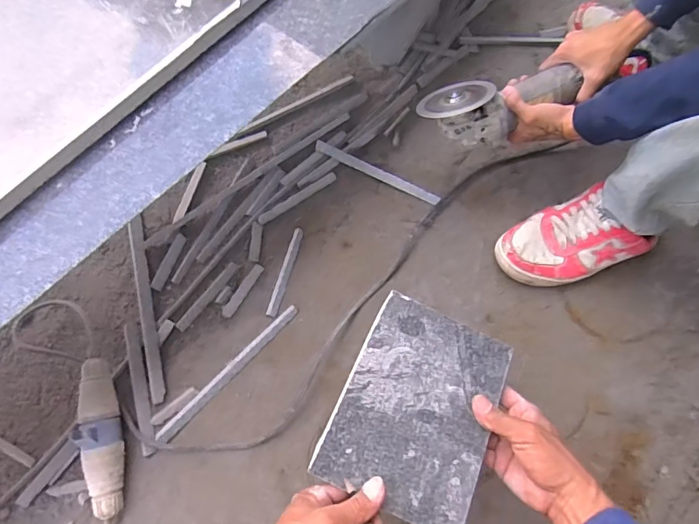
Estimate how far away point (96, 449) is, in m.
0.61
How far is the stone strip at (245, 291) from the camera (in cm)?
72.8
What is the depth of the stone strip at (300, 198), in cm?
77.8
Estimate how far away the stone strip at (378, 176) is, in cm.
78.2
